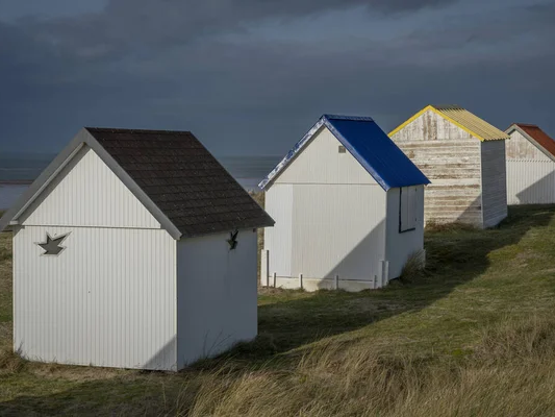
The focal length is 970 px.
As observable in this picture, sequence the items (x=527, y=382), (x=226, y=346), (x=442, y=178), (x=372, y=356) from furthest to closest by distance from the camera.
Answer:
(x=442, y=178)
(x=226, y=346)
(x=372, y=356)
(x=527, y=382)

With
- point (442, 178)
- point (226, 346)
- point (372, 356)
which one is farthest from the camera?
point (442, 178)

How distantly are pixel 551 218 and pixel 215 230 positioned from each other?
916 inches

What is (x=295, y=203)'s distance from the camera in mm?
24684

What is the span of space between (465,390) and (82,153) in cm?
753

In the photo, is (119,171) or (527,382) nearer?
(527,382)

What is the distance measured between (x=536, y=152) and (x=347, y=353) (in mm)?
32333

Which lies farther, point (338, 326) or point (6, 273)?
point (6, 273)

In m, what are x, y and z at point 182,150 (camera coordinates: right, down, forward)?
(-1.69, -1.03, 17.19)

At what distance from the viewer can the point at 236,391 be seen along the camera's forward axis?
10.9 meters

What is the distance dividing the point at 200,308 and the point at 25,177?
67.6 meters

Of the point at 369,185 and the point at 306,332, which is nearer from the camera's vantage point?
the point at 306,332

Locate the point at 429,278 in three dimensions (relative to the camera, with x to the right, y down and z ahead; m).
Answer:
(4.05, 1.87, 25.70)

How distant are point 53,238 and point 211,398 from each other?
5.42 metres

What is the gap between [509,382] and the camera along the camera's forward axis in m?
11.2

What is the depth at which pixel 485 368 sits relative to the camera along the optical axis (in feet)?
42.0

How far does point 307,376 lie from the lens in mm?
12716

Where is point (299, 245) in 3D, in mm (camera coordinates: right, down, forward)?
(561, 948, 24762)

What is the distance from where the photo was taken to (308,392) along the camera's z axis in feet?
38.0

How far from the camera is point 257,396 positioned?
1099 cm

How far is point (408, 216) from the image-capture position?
2586cm

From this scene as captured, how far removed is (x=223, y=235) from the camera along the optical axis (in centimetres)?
1612

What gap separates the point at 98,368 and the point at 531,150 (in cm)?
3264
